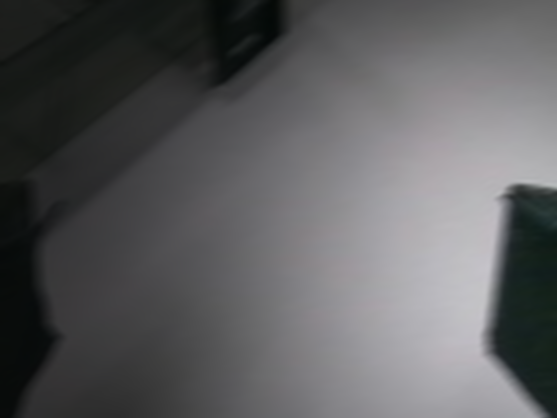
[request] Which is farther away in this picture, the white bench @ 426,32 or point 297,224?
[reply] the white bench @ 426,32
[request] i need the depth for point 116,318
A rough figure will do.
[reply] 0.15 meters
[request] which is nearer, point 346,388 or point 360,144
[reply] point 346,388
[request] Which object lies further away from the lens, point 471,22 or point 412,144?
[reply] point 471,22
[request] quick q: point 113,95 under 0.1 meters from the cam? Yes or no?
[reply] no
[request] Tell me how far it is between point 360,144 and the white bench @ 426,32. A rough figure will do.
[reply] 0.06 meters
